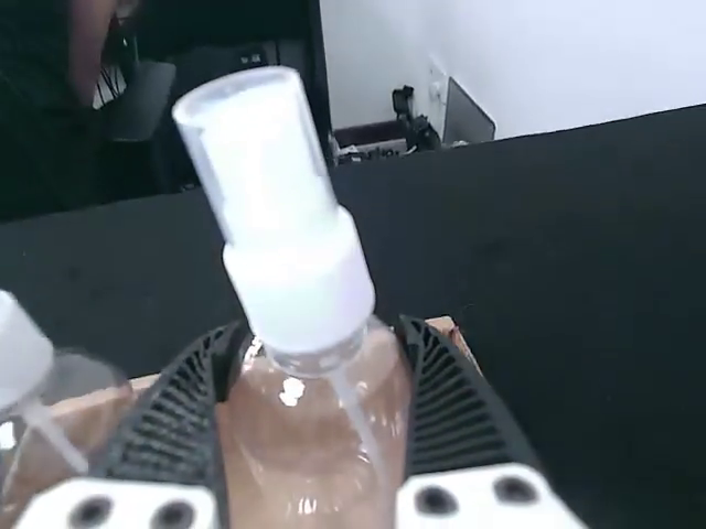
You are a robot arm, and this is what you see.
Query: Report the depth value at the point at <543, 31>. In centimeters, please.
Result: 81.6 cm.
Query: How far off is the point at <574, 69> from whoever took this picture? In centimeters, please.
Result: 75.7 cm.
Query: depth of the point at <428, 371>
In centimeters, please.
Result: 10.7 cm.
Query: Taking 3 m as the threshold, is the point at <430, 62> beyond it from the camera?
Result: Nope.
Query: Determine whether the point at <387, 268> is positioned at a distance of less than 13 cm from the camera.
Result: Nope.
